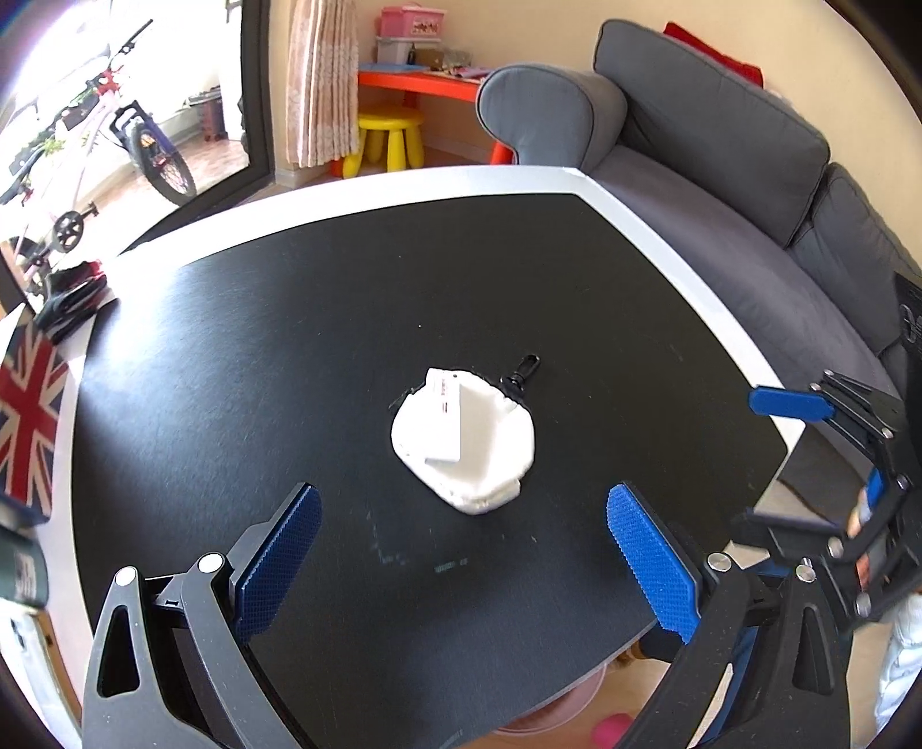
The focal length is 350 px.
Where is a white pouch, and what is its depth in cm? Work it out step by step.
Location: (478, 482)
Edges: (405, 398), (520, 478)
Apparent size = √((520 − 405)² + (478 − 398)²) = 140 px
Real size ≈ 8.1 cm
Depth = focal length × real size / apparent size = 350 × 8.1 / 140 = 20.2 cm
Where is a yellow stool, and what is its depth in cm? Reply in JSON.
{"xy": [376, 120], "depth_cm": 95.9}
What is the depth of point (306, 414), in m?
0.210
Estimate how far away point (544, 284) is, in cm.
31.0
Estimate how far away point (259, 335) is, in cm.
23.5
